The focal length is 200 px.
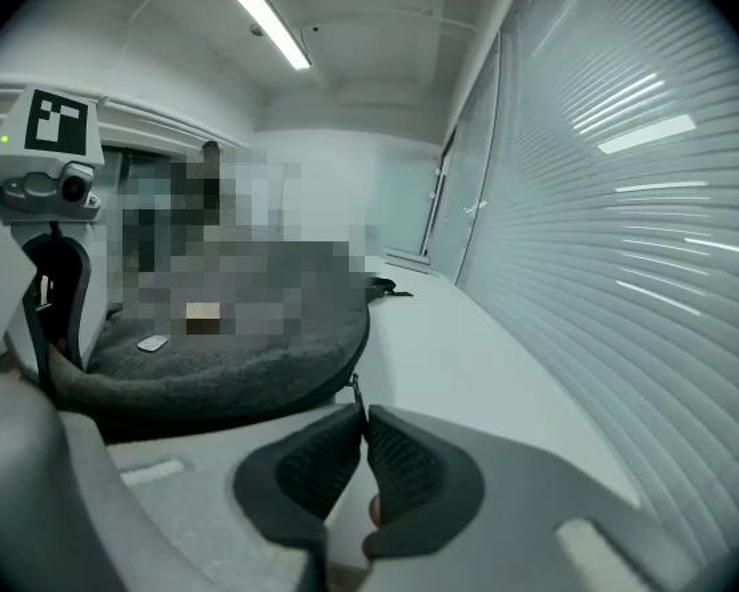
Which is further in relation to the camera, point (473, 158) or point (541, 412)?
point (473, 158)

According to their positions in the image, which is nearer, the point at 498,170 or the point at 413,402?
the point at 413,402

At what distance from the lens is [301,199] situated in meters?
2.956

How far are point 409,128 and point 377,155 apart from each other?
25.33 inches

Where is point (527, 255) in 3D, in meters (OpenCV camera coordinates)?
(0.391, -0.104, 0.418)

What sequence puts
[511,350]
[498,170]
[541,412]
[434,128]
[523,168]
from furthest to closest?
[434,128] > [498,170] > [523,168] > [511,350] > [541,412]

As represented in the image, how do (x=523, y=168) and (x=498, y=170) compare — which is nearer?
(x=523, y=168)

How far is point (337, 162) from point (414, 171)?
1172mm

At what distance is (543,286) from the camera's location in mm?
344

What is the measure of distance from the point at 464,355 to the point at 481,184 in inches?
34.15

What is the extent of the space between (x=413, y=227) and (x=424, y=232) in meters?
0.173

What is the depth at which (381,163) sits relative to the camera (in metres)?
2.672

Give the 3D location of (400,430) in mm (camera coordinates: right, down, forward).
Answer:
(13, 57, 75)

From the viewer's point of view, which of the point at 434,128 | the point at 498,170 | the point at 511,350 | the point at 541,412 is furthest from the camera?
the point at 434,128

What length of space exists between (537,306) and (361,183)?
3001mm

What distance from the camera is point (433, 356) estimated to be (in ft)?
0.817

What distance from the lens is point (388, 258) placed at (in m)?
1.039

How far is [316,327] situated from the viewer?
173mm

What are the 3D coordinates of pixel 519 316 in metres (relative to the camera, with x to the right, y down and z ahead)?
(0.352, 0.045, 0.403)

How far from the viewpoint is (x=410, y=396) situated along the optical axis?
0.173 meters

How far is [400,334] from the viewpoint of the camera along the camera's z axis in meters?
0.294

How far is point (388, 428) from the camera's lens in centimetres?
8.2

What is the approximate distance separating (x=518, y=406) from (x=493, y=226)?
0.654m
